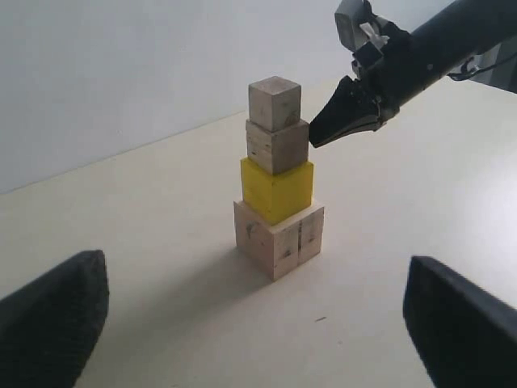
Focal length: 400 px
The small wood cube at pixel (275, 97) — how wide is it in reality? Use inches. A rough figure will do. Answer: Just about 2 inches.
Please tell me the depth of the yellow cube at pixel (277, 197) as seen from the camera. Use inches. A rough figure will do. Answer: Approximately 17 inches.
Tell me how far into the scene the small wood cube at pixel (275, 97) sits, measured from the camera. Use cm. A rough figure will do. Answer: The small wood cube at pixel (275, 97) sits about 38 centimeters away.
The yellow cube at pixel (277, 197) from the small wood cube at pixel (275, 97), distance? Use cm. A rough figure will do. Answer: Roughly 11 centimeters in a straight line.
